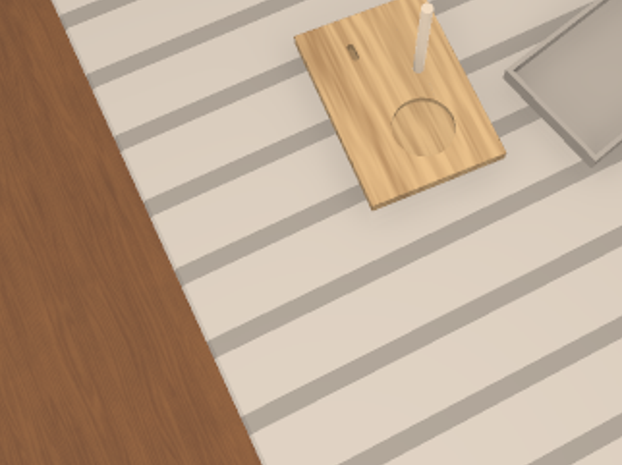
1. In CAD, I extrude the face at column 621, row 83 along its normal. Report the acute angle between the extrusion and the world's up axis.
0 deg
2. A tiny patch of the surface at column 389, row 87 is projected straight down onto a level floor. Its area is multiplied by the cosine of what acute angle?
0 deg
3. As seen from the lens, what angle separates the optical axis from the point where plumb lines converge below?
18 deg
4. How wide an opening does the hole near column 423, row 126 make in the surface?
37 mm
